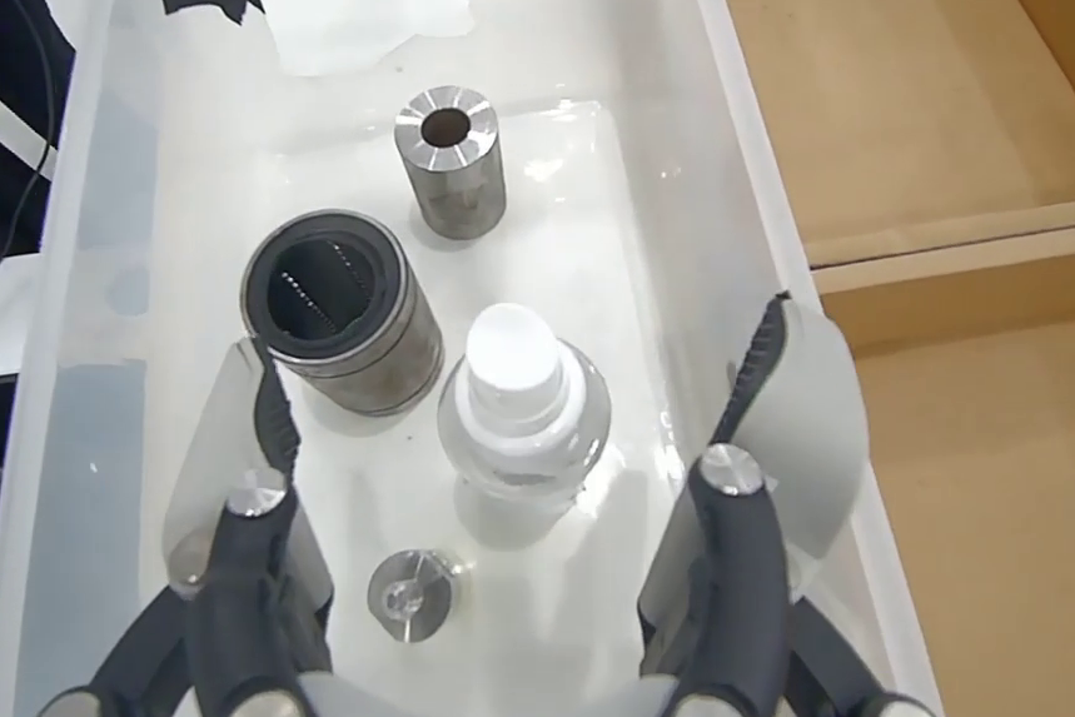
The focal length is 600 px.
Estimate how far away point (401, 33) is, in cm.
23.1
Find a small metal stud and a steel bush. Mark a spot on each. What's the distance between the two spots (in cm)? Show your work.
Small metal stud: at (411, 596), depth ≈ 16.5 cm
Steel bush: at (451, 159), depth ≈ 21.2 cm
Difference in the image plane ≈ 13.4 cm
Depth difference = 21.2 - 16.5 = 4.7 cm
Distance = √(difference in the image plane² + depth difference²) = √(13.4² + 4.7²) = 14.2 cm
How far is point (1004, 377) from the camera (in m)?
0.22
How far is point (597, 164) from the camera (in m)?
0.27
